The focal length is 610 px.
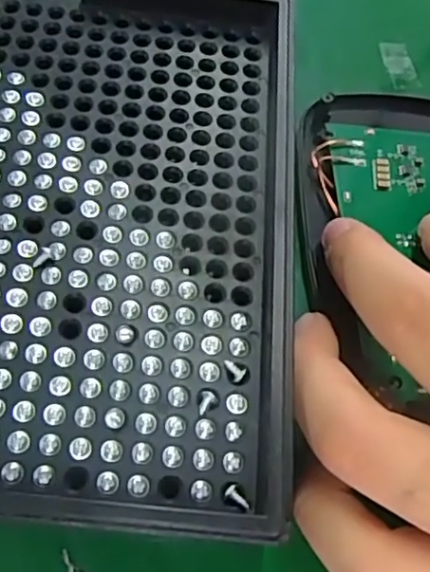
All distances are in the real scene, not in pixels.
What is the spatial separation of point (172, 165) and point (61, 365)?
0.06m

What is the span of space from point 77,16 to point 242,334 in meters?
0.10

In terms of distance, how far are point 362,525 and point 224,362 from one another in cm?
4.0

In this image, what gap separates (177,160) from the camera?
14.8cm

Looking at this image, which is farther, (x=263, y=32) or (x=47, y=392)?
(x=263, y=32)

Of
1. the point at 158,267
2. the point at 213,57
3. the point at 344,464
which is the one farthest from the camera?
the point at 213,57

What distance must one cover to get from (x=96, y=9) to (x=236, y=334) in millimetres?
99

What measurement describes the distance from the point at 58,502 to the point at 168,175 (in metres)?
0.08

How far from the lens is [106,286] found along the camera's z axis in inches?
5.17

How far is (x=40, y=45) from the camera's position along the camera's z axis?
0.517 feet

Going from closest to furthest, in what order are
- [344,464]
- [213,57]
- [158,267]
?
[344,464] < [158,267] < [213,57]

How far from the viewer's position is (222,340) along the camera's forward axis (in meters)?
0.13

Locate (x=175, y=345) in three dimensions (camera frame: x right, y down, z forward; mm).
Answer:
(-9, 13, 128)

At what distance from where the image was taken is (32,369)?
122mm

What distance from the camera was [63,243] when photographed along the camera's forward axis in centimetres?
13.5

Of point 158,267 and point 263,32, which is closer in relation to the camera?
point 158,267

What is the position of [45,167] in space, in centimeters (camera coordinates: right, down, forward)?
(-4.0, -2.8, 14.2)

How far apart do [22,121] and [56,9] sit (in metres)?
0.04

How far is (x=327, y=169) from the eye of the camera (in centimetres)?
16.4

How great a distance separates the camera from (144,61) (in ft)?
0.53

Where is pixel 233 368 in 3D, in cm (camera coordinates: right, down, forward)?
(0.4, 1.7, 12.7)

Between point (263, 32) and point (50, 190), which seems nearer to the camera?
point (50, 190)

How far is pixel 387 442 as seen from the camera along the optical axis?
0.11 meters
